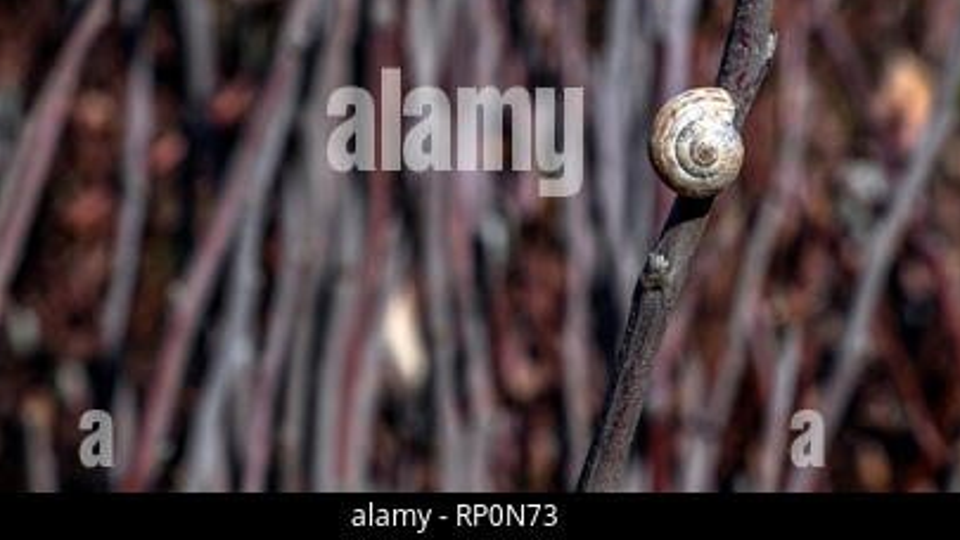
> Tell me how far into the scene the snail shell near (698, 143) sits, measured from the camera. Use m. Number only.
0.364
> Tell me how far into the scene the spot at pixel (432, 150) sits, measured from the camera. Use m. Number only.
0.532
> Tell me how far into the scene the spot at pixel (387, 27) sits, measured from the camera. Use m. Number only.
0.519
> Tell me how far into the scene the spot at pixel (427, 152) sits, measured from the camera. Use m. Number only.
0.532
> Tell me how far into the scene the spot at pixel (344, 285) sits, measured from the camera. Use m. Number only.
0.519
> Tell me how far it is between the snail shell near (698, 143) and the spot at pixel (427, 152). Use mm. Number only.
173
